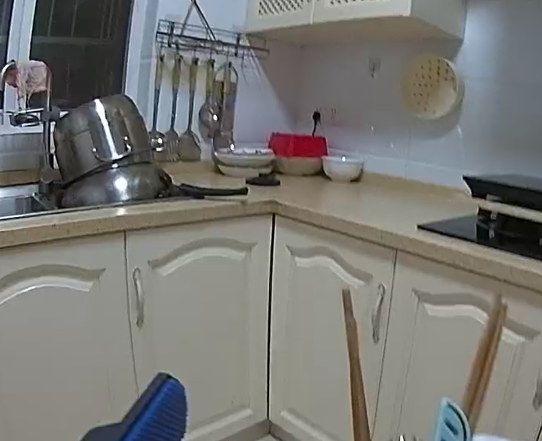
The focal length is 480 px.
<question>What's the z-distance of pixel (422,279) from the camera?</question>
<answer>I'd estimate 96 centimetres.</answer>
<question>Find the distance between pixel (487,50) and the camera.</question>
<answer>Depth: 133 centimetres.</answer>
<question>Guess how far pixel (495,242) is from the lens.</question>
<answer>Somewhere near 92 centimetres.</answer>
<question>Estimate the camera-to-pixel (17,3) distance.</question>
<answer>Looks like 128 centimetres.</answer>
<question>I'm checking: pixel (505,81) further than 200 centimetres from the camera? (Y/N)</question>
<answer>N</answer>
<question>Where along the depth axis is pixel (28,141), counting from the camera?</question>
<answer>It's roughly 135 centimetres from the lens.</answer>
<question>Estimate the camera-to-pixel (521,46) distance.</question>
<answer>Around 124 centimetres.</answer>
